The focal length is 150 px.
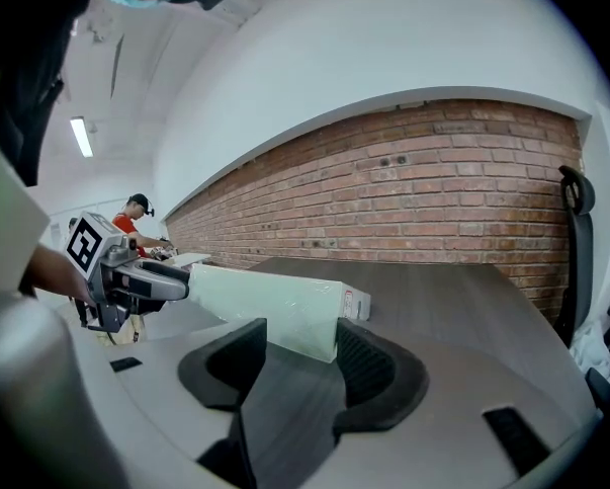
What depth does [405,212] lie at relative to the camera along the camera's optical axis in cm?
57.7

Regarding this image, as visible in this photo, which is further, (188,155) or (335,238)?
(188,155)

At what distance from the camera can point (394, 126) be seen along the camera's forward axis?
49.7 centimetres

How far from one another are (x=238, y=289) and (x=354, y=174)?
69.5 centimetres

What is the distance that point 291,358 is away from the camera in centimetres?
27.9

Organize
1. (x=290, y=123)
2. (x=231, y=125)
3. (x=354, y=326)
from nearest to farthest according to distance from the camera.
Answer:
1. (x=354, y=326)
2. (x=290, y=123)
3. (x=231, y=125)

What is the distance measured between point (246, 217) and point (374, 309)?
1.064 m

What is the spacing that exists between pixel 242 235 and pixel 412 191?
118.7 cm

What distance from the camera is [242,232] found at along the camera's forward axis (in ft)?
3.943

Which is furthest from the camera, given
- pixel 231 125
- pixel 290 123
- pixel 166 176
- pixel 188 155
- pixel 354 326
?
pixel 166 176

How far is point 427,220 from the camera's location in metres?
0.534

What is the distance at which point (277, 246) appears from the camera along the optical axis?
101.9 cm

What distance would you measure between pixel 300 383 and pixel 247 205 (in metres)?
1.113

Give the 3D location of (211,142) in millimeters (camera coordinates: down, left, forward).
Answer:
(-810, 735, 956)

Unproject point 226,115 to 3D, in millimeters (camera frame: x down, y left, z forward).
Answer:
(-910, 555, 808)

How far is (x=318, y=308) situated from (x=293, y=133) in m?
0.817

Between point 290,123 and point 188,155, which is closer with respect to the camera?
point 290,123

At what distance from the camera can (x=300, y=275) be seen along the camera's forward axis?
0.682 metres

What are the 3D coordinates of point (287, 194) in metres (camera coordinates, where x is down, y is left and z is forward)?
(-0.295, 0.102, 0.875)

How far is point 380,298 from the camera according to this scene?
0.428 m

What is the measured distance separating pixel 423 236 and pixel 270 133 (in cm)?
87.5

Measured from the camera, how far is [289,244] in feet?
3.142

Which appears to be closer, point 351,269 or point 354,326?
point 354,326
